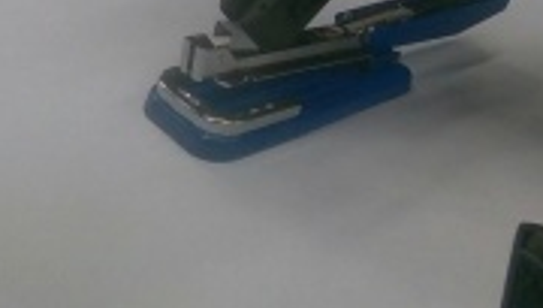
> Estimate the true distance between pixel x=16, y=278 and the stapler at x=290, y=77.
The estimated distance from the stapler at x=290, y=77 to pixel x=16, y=278 is 15.5 cm.
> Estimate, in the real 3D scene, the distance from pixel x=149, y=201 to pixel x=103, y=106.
Between pixel x=149, y=201 and pixel x=103, y=106, the distance is 6.9 cm.
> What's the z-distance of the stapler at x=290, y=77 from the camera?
The stapler at x=290, y=77 sits 30.2 cm from the camera.
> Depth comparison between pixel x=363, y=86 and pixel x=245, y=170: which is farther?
Of the two, pixel x=363, y=86 and pixel x=245, y=170, the farther is pixel x=363, y=86.
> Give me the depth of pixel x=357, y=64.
Pixel x=357, y=64 has a depth from the camera of 33.1 cm.
